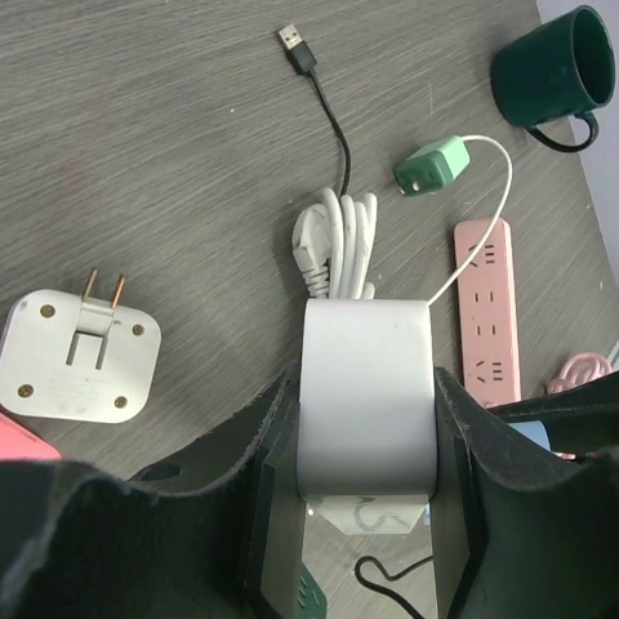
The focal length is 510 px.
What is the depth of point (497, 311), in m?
0.42
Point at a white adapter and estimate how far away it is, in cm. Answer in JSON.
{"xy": [75, 355], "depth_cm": 23.2}
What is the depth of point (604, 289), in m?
0.66
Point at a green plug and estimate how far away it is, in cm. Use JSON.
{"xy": [436, 164], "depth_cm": 36.7}
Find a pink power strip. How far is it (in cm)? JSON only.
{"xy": [485, 284], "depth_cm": 42.5}
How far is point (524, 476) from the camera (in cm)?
6.9
